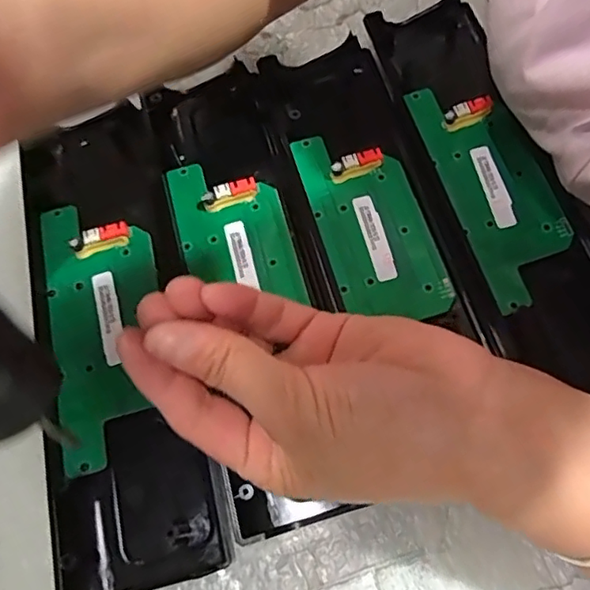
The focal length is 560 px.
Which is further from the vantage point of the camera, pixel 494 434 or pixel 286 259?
pixel 286 259

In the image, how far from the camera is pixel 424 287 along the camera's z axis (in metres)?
0.273

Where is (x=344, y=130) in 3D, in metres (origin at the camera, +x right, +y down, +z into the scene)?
(0.029, -0.096, 0.328)

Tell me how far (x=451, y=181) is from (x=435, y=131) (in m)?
0.033

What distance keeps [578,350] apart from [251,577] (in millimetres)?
186

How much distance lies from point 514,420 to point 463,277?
12.9 cm

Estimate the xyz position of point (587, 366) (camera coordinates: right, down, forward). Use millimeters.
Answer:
(141, 34, 257)

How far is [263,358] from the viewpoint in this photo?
181 mm

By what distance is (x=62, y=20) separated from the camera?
6.20 inches

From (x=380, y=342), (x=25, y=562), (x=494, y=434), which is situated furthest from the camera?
(x=25, y=562)

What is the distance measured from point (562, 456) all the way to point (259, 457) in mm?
101

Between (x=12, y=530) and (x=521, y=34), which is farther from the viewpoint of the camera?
(x=12, y=530)

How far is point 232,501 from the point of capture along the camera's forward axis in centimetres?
24.1

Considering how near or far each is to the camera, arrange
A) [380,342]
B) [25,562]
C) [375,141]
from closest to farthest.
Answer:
[380,342]
[25,562]
[375,141]

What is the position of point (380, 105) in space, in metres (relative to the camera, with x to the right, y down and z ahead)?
(0.051, -0.112, 0.328)

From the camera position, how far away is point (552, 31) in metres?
0.197

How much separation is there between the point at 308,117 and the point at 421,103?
66 mm

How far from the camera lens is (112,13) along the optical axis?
0.177m

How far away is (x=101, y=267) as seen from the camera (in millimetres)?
296

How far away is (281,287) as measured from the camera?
0.921ft

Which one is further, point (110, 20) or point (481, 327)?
point (481, 327)

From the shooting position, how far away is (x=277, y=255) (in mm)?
288

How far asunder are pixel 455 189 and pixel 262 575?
21.2 cm
